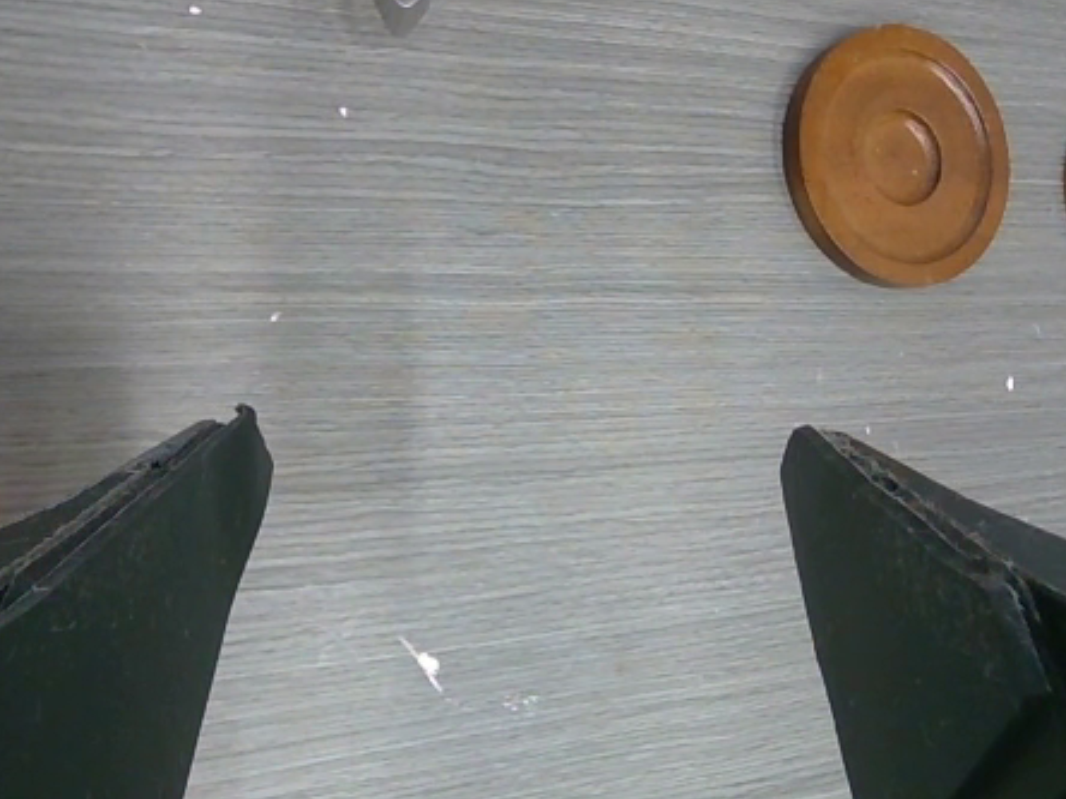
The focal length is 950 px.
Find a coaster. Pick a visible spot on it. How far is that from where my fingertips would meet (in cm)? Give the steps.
Where the fingertips would meet: pixel (523, 447), depth: about 14.9 cm
Coaster: pixel (896, 164), depth: about 39.0 cm
Ahead = object depth - fingertip depth = 39.0 - 14.9 = 24.1 cm
Right of the fingertips: about 14.9 cm
Down from the fingertips: about -8.8 cm
Straight-line distance = sqrt(ahead^2 + right^2 + down^2) = sqrt(24.1^2 + 14.9^2 + (-8.8)^2) = 29.7 cm
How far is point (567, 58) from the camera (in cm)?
34.5
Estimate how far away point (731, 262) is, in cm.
36.5
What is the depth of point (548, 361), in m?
0.336
